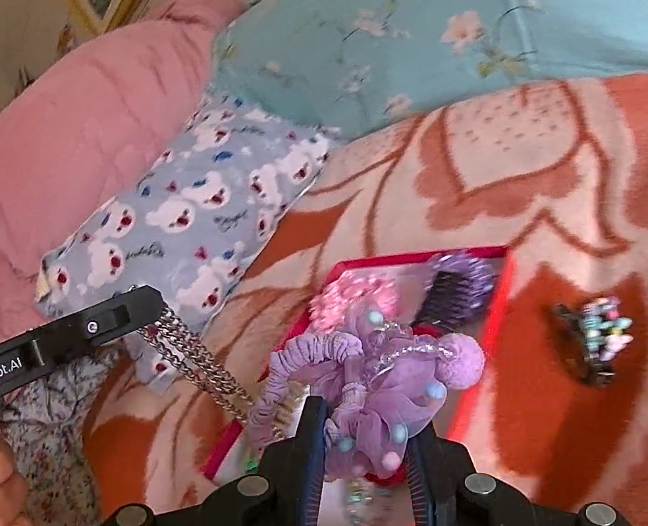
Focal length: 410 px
Which sits closer to the camera, point (452, 504) or the purple hair scrunchie at pixel (386, 378), in this frame?
point (452, 504)

Determine whether point (281, 494) is positioned at a distance of less than 10 cm from the camera. Return a boolean.
True

So which is further, point (192, 101) or the pink quilt at pixel (44, 129)?
point (192, 101)

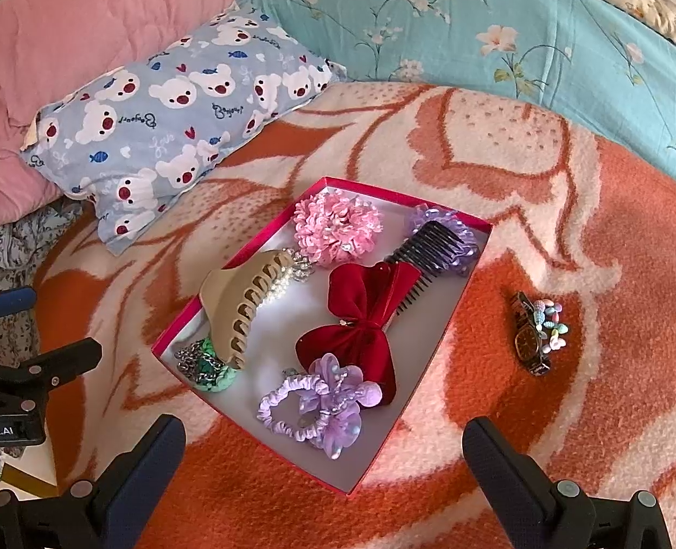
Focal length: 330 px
Which sits closer to the camera, the blue bear-print pillow at pixel (174, 123) or the dark comb clip at pixel (429, 253), in this frame?
dark comb clip

Determine whether point (270, 95) is positioned at a distance of less than 70 cm from the camera. Return a boolean.
True

So which is further, the red velvet bow at pixel (358, 324) or the pink flower at pixel (337, 223)?
pink flower

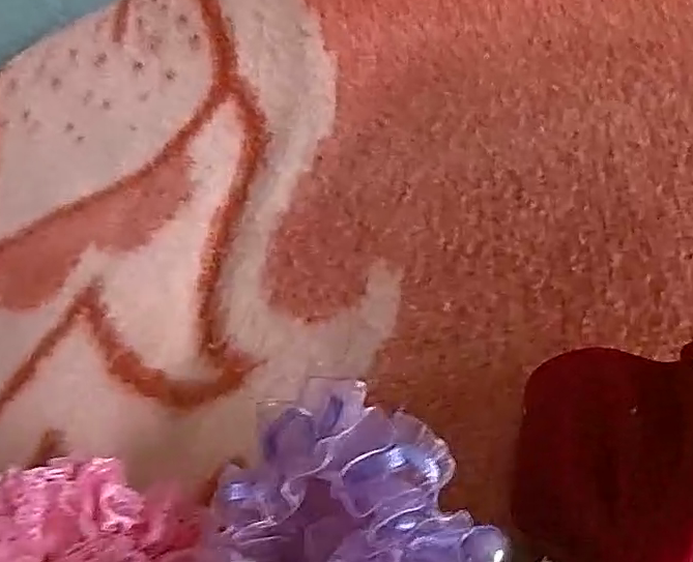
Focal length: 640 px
Which sits closer to the camera, the red bow at pixel (668, 473) or the orange blanket at pixel (613, 141), in this frame?
red bow

Determine whether point (670, 527) is positioned at a distance of less than 5 cm from the camera. Return a boolean.
False

So which is further, point (536, 388) or point (323, 303)?
point (323, 303)

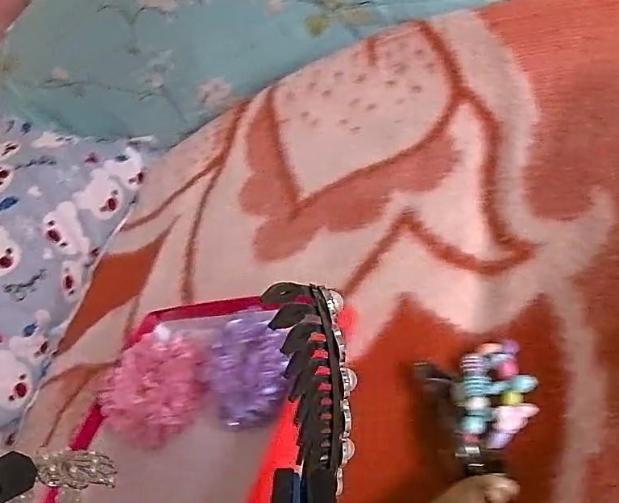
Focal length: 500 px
Which sits closer to the camera, point (165, 64) or the multicoloured beaded clip at pixel (488, 406), in this frame?
multicoloured beaded clip at pixel (488, 406)

Determine whether the dark toothed hair comb at pixel (315, 382) is positioned at a distance of less than 20 cm from the camera. Return a boolean.
True

So which is further, point (435, 399) or point (335, 239)?
point (335, 239)

